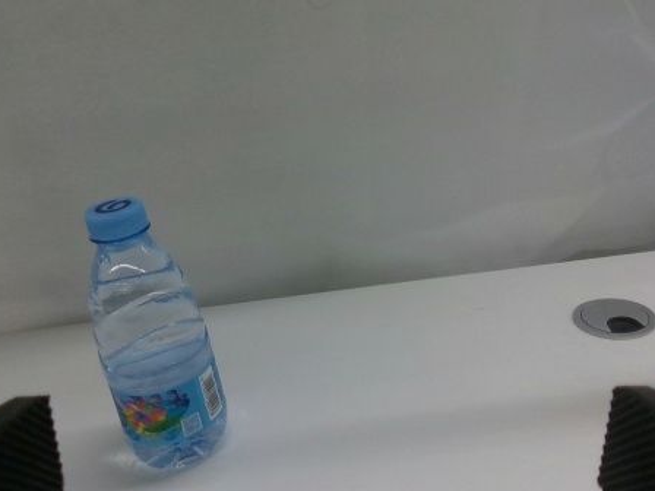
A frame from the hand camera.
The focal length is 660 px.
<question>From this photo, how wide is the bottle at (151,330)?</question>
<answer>6.0 centimeters</answer>
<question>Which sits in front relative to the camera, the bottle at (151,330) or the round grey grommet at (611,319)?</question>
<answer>the bottle</answer>
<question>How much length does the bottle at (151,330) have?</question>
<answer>16.6 centimeters</answer>
